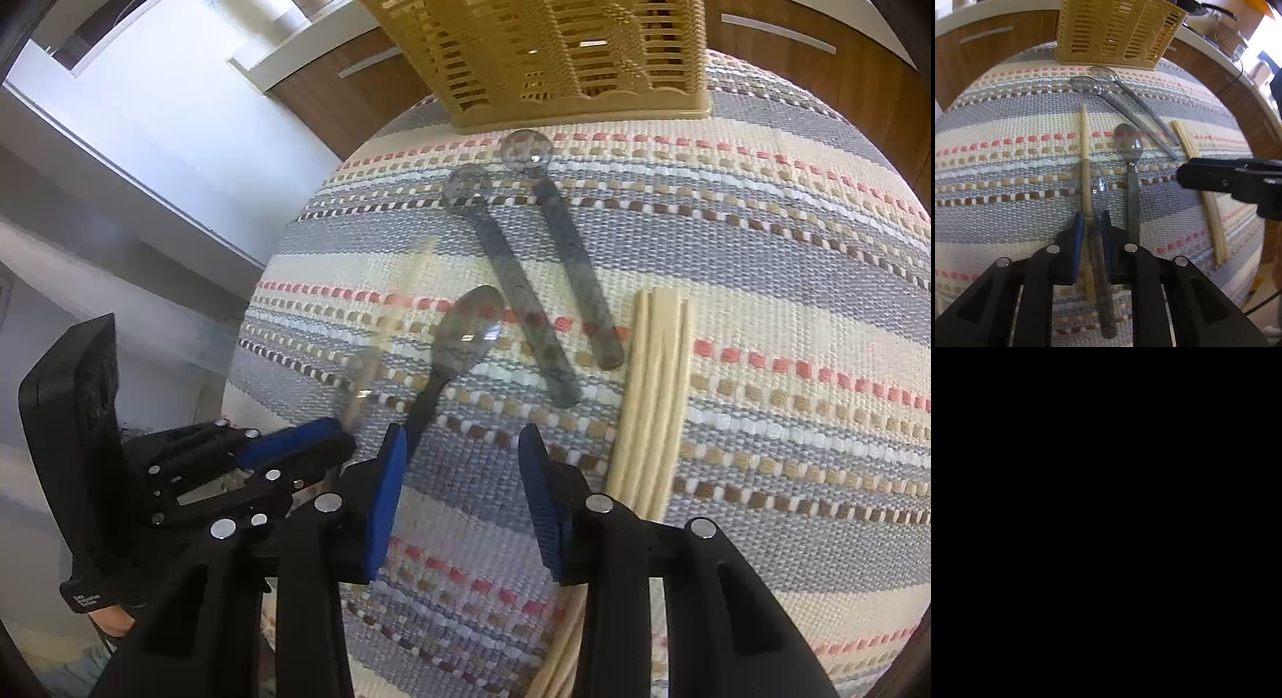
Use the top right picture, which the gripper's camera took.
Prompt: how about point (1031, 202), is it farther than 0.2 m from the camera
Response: no

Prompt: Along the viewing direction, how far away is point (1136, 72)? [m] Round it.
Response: approximately 0.24 m

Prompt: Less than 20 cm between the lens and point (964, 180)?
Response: yes

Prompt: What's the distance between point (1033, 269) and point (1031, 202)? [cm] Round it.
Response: approximately 7 cm

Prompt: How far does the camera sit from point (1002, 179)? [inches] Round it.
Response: approximately 5 in

